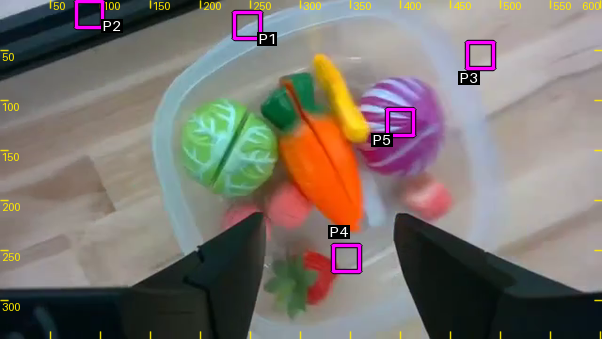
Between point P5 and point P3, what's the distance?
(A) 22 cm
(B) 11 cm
B
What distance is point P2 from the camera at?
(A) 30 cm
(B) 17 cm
B
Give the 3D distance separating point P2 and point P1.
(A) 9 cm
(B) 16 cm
A
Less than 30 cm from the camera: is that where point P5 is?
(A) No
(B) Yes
B
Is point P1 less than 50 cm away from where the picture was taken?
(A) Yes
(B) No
A
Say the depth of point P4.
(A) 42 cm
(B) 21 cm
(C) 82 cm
B
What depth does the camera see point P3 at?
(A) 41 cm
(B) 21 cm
B
